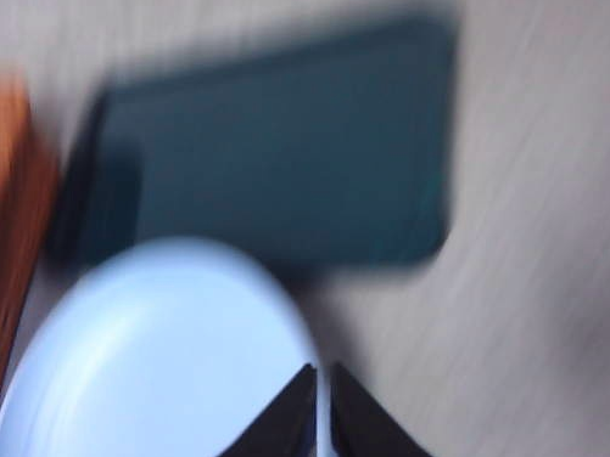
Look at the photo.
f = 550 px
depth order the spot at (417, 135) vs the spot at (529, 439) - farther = The spot at (417, 135).
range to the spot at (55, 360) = 11.4 in.
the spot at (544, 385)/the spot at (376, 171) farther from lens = The spot at (376, 171).
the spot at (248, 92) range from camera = 13.2 in.
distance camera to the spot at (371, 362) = 9.4 in.
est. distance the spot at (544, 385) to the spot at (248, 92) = 9.1 in.
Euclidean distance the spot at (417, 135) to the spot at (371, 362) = 4.4 in.
